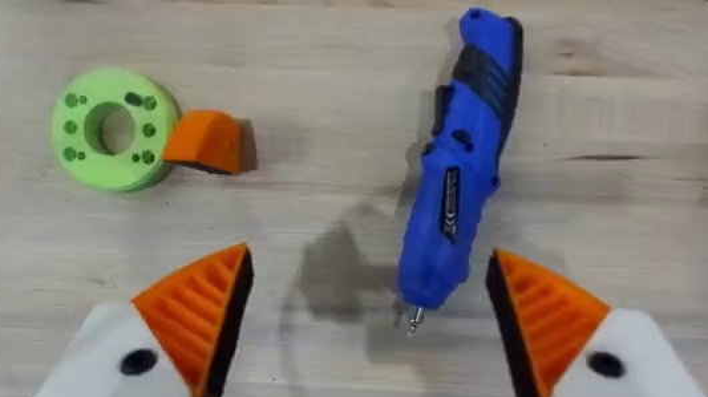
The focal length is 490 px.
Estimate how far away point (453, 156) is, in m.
0.316
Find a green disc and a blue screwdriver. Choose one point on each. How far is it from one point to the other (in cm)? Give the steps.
Green disc: pixel (108, 90), depth ≈ 34.4 cm
Blue screwdriver: pixel (477, 100), depth ≈ 31.8 cm
Difference in the image plane ≈ 25.5 cm
Depth difference = 34.4 - 31.8 = 2.6 cm
Distance = √(difference in the image plane² + depth difference²) = √(25.5² + 2.6²) = 25.6 cm
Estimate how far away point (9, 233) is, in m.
0.372
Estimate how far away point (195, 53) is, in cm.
36.1
